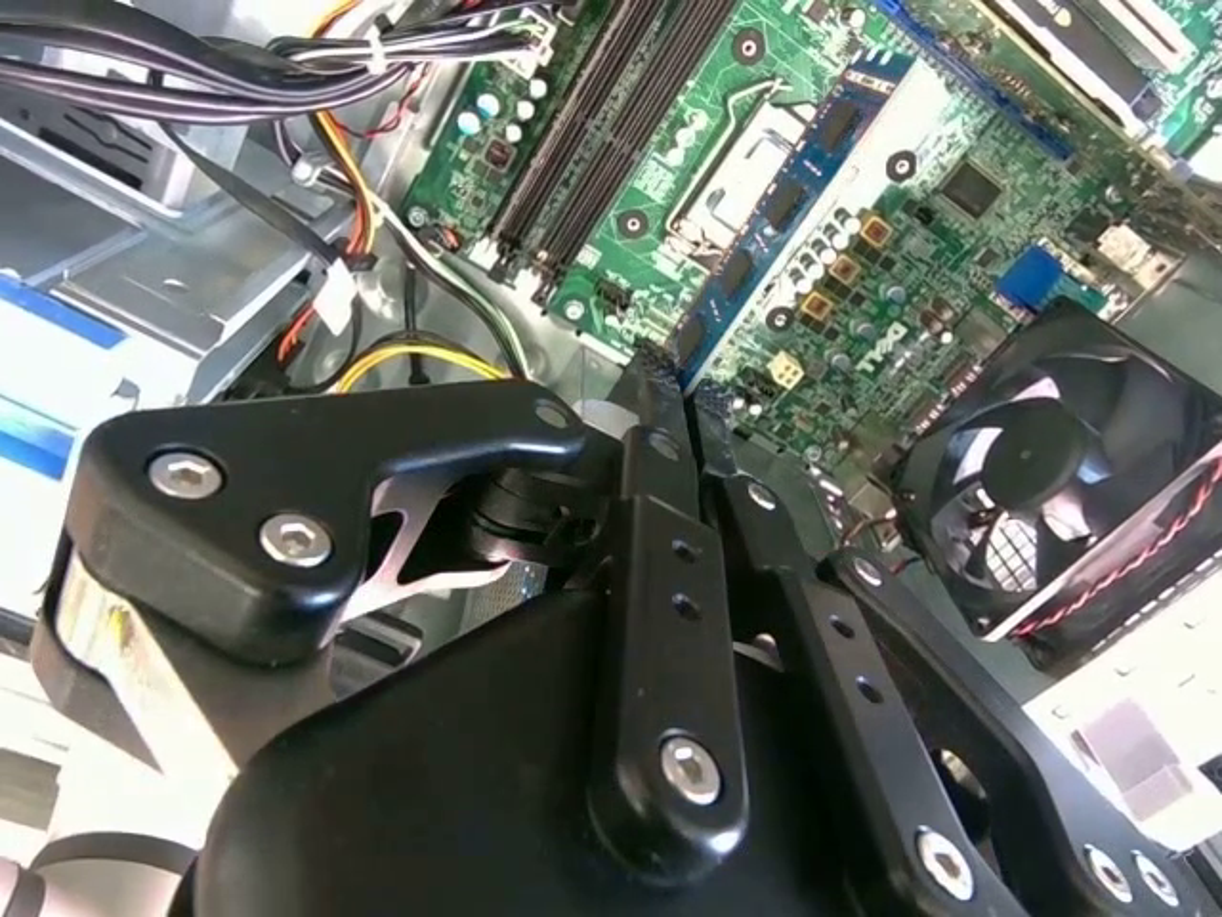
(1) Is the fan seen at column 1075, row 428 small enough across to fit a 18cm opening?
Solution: yes
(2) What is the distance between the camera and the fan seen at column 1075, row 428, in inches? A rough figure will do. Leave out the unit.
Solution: 9
